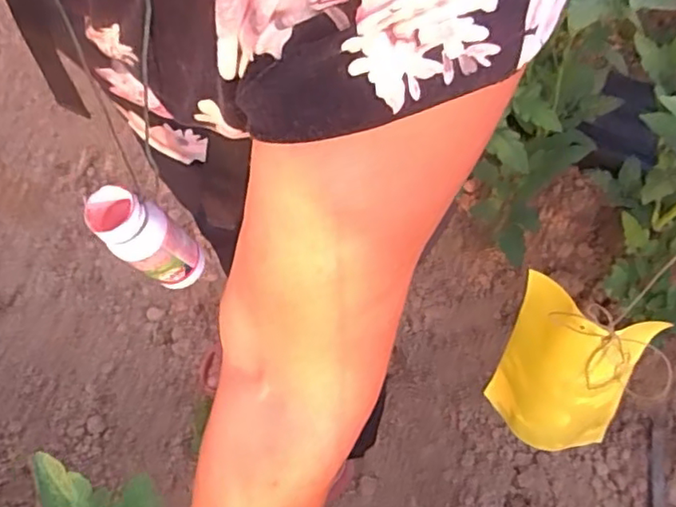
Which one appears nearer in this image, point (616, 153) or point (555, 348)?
point (555, 348)

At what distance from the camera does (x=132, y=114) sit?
0.522 m

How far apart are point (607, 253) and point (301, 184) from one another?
108.6 cm

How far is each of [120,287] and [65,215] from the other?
24.5 centimetres

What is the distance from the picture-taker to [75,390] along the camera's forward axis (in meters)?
1.138

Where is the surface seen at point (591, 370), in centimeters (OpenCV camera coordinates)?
(28.1, 12.9, 67.0)

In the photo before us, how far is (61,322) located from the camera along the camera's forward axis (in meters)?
1.230

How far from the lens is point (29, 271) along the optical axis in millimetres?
1289

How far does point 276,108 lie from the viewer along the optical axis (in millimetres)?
212

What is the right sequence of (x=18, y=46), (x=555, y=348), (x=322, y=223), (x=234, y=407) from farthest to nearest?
(x=18, y=46), (x=555, y=348), (x=234, y=407), (x=322, y=223)

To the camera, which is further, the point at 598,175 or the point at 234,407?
the point at 598,175

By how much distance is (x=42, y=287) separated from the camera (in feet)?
4.172

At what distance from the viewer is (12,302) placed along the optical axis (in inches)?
48.60

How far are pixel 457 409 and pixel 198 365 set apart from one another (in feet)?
1.632

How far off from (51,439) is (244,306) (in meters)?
0.939

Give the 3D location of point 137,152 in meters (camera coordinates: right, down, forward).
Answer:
(-0.475, -0.240, 1.459)

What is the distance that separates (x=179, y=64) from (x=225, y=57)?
0.075 meters

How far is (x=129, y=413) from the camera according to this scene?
3.680 ft

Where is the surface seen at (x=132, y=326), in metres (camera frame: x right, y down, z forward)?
(-0.414, 0.147, 1.240)

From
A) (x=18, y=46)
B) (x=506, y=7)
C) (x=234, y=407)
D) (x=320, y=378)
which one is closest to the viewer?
(x=506, y=7)

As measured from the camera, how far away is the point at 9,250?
131.7cm

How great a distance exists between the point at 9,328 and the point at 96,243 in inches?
9.85

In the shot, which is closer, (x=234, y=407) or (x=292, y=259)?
(x=292, y=259)
